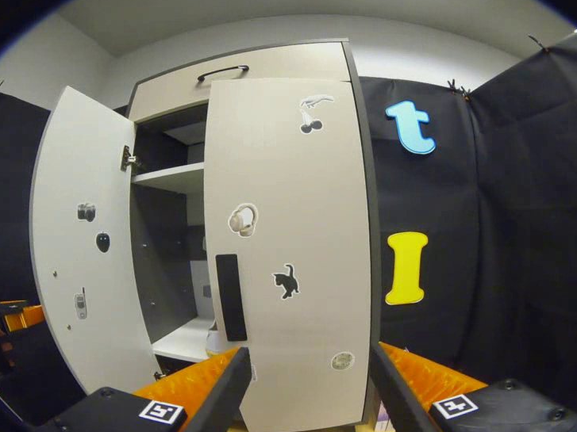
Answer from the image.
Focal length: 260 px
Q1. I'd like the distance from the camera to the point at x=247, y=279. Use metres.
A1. Looks like 0.392m.

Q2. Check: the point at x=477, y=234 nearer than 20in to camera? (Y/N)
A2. N

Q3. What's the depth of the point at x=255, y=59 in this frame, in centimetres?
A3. 45.1cm, roughly.

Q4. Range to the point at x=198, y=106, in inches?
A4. About 18.2in.

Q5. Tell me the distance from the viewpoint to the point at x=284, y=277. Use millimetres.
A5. Somewhere near 391mm.

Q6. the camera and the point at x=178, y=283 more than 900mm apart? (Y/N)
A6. N

